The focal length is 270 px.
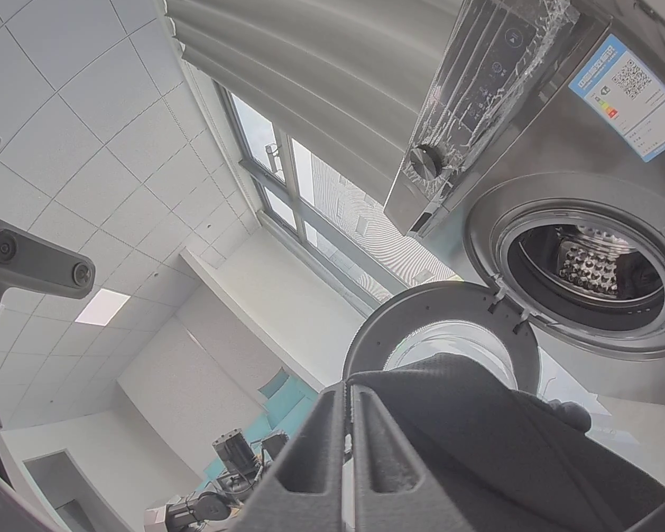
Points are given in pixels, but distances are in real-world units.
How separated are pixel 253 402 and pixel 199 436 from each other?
1.079 metres

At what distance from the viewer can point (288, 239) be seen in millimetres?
4218

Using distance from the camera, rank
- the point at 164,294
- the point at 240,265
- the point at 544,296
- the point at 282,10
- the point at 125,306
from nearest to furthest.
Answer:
the point at 544,296
the point at 282,10
the point at 125,306
the point at 164,294
the point at 240,265

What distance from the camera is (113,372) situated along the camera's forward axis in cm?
361.5

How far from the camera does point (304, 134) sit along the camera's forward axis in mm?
1336

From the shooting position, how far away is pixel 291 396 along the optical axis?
3.928 meters

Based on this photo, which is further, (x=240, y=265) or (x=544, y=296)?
(x=240, y=265)

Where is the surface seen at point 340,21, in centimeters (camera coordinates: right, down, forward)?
(1.5, -79.7, 69.3)

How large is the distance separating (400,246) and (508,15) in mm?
2290

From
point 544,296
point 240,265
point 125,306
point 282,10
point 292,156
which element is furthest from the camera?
point 240,265

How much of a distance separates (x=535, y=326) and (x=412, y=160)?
0.479 metres

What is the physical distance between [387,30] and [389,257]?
218.6cm

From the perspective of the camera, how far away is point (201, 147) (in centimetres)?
246.5

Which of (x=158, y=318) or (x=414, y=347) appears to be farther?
(x=158, y=318)

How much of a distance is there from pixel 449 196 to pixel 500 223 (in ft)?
0.318

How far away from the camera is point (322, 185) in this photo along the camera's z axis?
8.056ft

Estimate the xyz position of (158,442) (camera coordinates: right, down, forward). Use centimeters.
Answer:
(-279.6, 287.8, 358.9)

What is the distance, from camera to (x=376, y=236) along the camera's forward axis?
253.6cm

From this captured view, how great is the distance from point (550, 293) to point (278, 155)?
7.786 feet

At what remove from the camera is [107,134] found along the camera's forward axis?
1.573 meters

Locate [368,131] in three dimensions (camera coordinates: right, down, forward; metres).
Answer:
(0.144, -0.545, 1.024)

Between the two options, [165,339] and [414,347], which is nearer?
[414,347]

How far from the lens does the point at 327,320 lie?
162.71 inches
